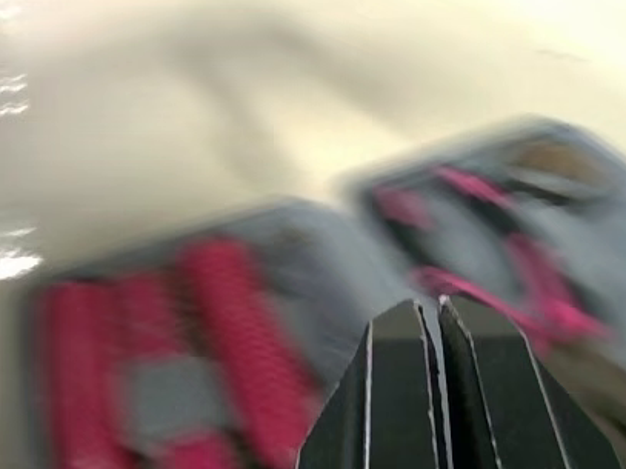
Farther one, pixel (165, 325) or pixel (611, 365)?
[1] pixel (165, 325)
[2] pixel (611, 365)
[1]
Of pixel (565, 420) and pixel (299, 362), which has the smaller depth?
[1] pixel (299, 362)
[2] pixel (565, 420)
[2]
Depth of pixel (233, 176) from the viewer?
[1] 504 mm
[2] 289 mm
[2]
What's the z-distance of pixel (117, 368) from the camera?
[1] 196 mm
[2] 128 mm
[1]
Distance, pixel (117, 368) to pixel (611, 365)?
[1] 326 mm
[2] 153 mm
[2]
